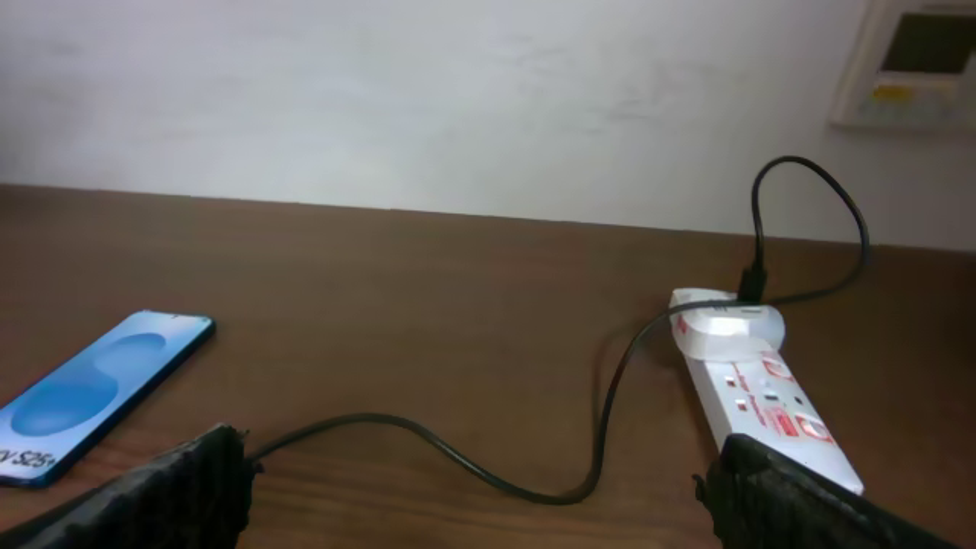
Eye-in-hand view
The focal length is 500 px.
* **jaw tips to the phone forward along the tool axis:** 16.2 cm
* **sideways alignment to the phone:** Left: 26.3 cm
